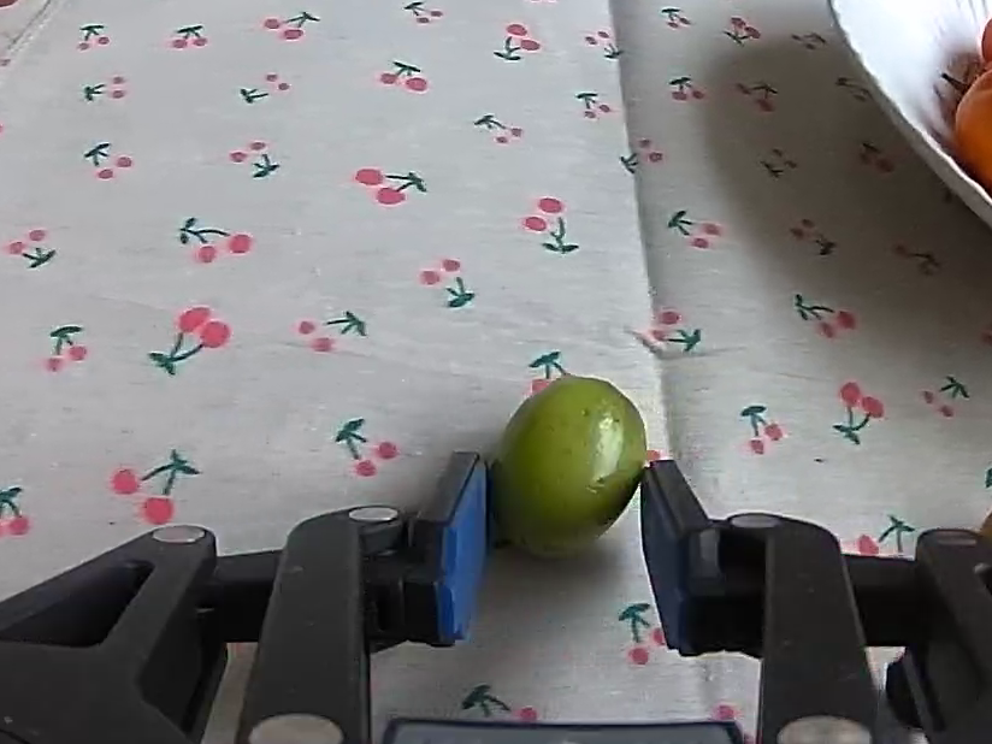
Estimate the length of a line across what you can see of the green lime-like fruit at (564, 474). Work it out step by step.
Actual span ≈ 3.2 cm
Edge pixels: (537, 554), (597, 380)
Span in the image = √((597 - 537)² + (554 - 380)²) = 184 px
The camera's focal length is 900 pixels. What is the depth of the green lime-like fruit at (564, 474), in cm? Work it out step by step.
Distance from the camera = focal length · actual span / span in the image = 900 · 3.2 / 184 = 15.7 cm
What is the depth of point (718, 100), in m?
0.271
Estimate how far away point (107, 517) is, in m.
0.147
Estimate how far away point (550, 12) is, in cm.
29.0
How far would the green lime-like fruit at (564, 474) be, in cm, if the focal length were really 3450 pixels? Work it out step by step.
Distance from the camera = focal length · actual span / span in the image = 3450 · 3.2 / 184 = 60.0 cm
